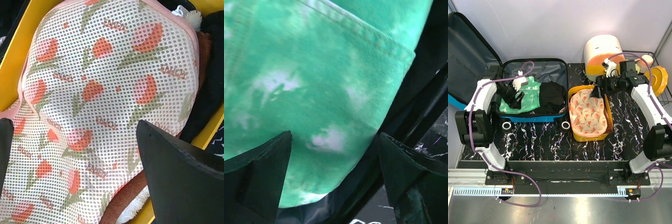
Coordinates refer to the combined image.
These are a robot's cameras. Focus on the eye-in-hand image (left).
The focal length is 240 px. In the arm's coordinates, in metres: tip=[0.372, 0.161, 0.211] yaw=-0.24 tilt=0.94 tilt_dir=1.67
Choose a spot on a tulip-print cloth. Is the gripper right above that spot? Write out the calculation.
Tulip-print cloth: at (105, 86)
Going straight down, the gripper lands at: (113, 114)
Gap right in the picture ≈ -0.009 m
Gap up in the picture ≈ 0.027 m
Picture right, in the arm's axes = (cos(yaw), sin(yaw)) = (cos(-0.24), sin(-0.24)) = (0.971, -0.238)
Picture up, in the arm's axes = (-sin(yaw), cos(yaw)) = (0.238, 0.971)
Move = gap right · picture right + gap up · picture up = -0.009 · (0.971, -0.238) + 0.027 · (0.238, 0.971) = (-0.002, 0.028) m
New position = tip + move = (0.372, 0.161) + (-0.002, 0.028) = (0.370, 0.189) m
Length of the move = √((-0.002)² + 0.028²) = 0.028 m
Lined up (within 0.02 m)? 0.028 ≥ 0.02, so no
